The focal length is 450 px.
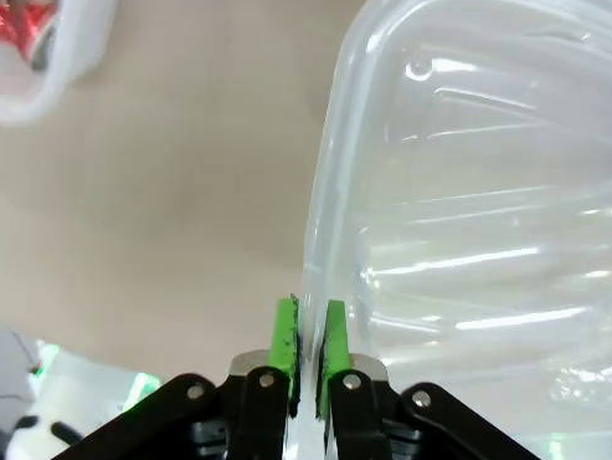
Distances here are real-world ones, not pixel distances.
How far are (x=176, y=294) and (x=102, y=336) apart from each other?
0.363ft

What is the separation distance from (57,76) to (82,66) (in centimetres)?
6.6

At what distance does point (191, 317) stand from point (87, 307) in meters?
0.111

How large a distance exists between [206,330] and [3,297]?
0.786ft

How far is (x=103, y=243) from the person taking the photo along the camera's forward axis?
369mm

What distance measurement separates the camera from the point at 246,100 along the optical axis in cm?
31.0

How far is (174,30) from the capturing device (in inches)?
11.39

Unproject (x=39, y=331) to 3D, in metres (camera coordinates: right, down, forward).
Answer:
(-0.292, 0.113, 0.427)

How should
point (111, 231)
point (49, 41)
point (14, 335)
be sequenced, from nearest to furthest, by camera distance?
point (49, 41), point (111, 231), point (14, 335)

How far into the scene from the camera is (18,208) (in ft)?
1.182

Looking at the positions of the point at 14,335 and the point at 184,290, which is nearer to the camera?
the point at 184,290

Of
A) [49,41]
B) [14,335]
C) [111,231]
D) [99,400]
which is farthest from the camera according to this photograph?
[14,335]

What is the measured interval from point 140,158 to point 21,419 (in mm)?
383

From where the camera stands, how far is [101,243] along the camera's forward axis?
37.0 centimetres

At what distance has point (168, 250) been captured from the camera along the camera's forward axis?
0.367m

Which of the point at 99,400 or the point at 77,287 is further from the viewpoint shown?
the point at 99,400

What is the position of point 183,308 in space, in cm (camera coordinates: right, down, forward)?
(-11.1, 7.2, 39.4)

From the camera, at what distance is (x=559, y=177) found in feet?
0.964

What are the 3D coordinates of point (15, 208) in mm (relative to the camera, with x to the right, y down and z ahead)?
(-271, -19, 360)

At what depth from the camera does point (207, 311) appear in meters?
0.393

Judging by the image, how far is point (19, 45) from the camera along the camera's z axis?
0.262m

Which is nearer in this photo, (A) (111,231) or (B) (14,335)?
(A) (111,231)

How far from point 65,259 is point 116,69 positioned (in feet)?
0.615
